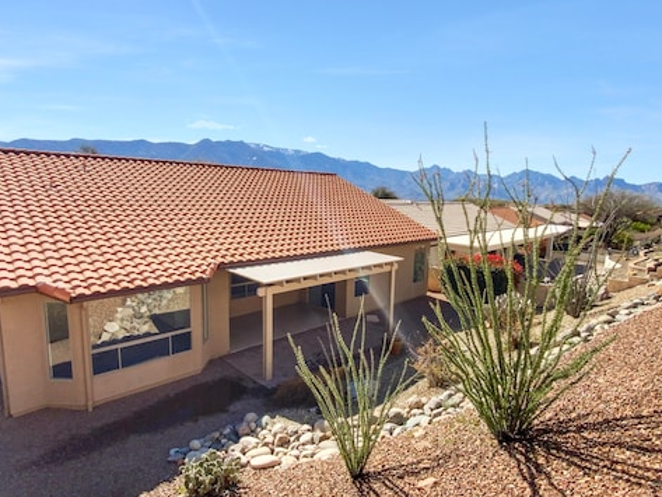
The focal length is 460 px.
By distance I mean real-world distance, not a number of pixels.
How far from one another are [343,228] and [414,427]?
1210cm

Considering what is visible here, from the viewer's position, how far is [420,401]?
10796 mm

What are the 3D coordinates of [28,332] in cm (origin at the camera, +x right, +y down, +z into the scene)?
(-728, 203, 1095)

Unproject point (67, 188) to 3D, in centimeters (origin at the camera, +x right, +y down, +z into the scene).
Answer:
(-889, -202, 1555)

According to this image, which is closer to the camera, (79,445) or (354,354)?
(79,445)

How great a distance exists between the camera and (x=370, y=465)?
23.8 ft

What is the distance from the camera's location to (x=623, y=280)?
20794 millimetres

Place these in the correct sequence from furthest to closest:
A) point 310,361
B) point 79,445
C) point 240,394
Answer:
point 310,361
point 240,394
point 79,445

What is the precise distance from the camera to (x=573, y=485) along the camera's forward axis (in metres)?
5.28

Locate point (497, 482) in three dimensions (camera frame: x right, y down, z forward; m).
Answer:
(2.09, 2.94, 5.71)

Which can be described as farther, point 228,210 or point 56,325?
point 228,210

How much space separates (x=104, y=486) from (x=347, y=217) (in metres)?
15.5

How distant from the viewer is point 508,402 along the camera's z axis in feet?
22.0

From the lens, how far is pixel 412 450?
7580mm

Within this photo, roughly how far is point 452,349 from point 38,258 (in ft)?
33.9

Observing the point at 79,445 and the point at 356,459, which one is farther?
the point at 79,445

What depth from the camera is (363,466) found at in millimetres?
6815

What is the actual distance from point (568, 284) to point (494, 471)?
107 inches

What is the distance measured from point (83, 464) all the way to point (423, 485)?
23.4 ft

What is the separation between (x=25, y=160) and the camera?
54.7 feet

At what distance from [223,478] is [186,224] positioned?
392 inches

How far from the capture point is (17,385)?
35.6ft

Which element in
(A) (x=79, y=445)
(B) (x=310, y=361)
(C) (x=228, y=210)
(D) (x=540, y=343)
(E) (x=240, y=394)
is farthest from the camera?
(C) (x=228, y=210)
